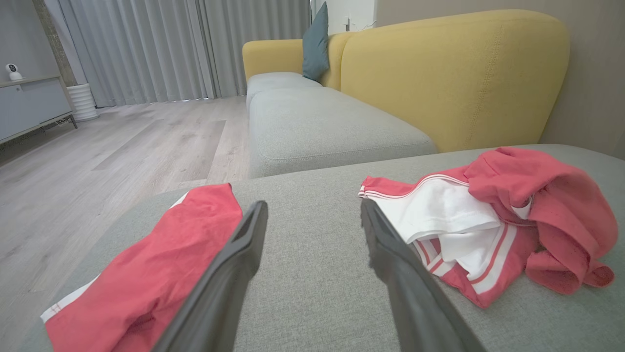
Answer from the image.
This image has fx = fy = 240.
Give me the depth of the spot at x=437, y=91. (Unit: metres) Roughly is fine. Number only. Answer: 0.75
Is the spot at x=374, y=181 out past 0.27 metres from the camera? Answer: yep
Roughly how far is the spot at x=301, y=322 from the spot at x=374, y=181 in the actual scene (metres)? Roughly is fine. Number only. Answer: 0.22
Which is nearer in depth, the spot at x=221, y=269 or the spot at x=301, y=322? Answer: spot at x=221, y=269
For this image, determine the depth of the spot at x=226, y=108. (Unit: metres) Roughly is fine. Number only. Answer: 2.76
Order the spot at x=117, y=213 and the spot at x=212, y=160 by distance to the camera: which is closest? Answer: spot at x=117, y=213
